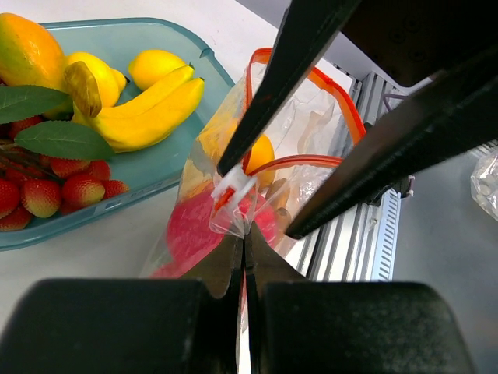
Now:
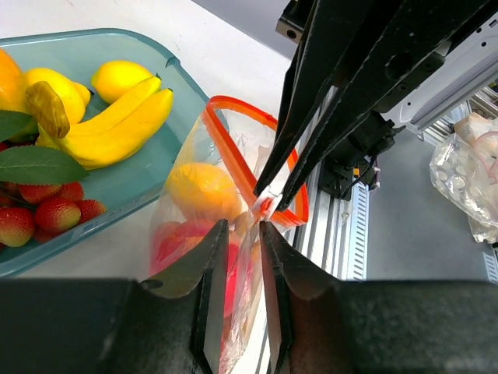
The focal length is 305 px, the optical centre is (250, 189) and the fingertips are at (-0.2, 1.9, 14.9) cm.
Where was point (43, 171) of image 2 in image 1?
[72, 145]
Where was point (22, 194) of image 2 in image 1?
[53, 168]
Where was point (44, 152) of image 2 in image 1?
[75, 128]
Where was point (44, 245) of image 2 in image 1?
[68, 216]
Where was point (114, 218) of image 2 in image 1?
[136, 198]
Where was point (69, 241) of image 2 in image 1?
[91, 216]
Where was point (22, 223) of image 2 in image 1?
[50, 195]
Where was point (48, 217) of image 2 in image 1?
[74, 192]
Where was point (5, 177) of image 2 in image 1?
[37, 148]
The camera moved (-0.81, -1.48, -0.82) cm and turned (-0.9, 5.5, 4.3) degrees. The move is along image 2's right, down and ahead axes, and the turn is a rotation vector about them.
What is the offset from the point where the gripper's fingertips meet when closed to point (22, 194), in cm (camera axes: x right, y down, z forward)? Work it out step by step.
In image 1: (53, 168)
Lens distortion: small
Corrected for the turn = (53, 168) rotated by (0.9, -5.5, -4.3) degrees = (7, 179)
Disparity in x = 7 - 22 = -15 px
Pixels from centre = 7 - 250 = -243 px
Depth = (focal length * move right - pixels from centre * move ahead) / disparity = (305 * (-0.81) - (-243) * (-0.82)) / (-15) = (-247.05 - 199.26) / (-15) = -446.31 / (-15) = 29.8 cm
Right of the camera: about -22.6 cm
Down from the camera: about 0.4 cm
From the fingertips = (right, down, depth) - fingertips = (-22.6, 0.4, 29.8) - (-0.2, 1.9, 14.9) = (-22.4, -1.5, 14.9) cm
Between the fingers? no
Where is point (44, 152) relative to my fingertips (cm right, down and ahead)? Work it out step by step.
In image 1: (75, 128)
Lens distortion: small
Corrected for the turn = (75, 128) rotated by (0.9, -5.5, -4.3) degrees = (28, 134)
Disparity in y = 134 - 152 = -18 px
Pixels from centre = 134 - 189 = -55 px
Depth = (focal length * move down - pixels from centre * move ahead) / disparity = (305 * (-1.48) - (-55) * (-0.82)) / (-18) = (-451.4 - 45.1) / (-18) = -496.5 / (-18) = 27.6 cm
Right of the camera: about -18.9 cm
Down from the camera: about -3.5 cm
From the fingertips = (right, down, depth) - fingertips = (-18.9, -3.5, 27.6) - (-0.2, 1.9, 14.9) = (-18.7, -5.4, 12.7) cm
Between the fingers? no
